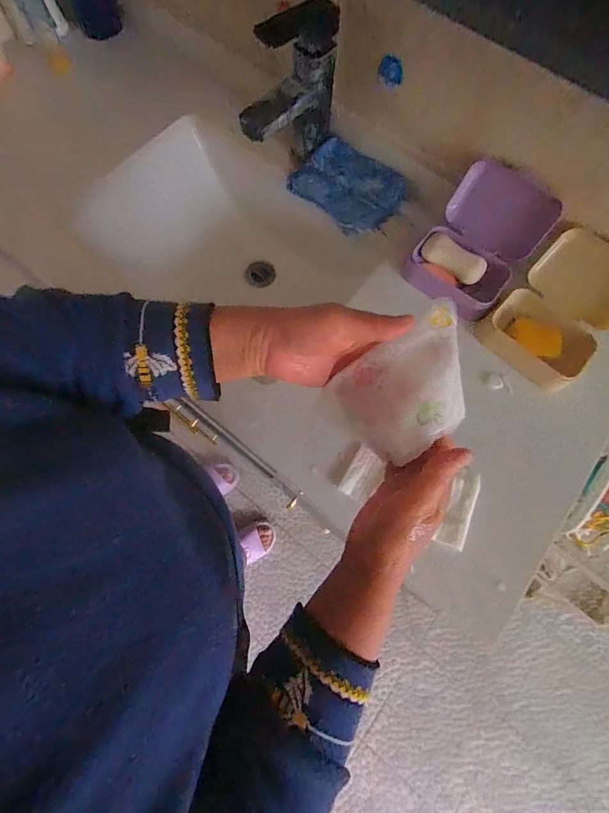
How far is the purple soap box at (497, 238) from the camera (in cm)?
48.3
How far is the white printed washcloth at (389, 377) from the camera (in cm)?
28.9
